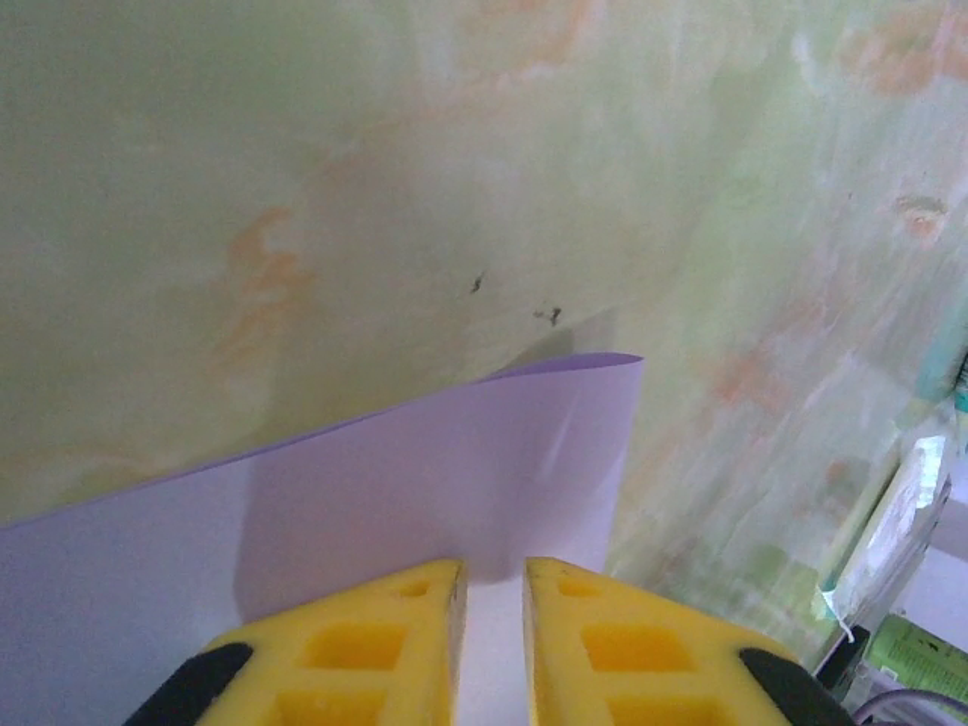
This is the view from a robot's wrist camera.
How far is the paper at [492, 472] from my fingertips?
Approx. 16 millimeters
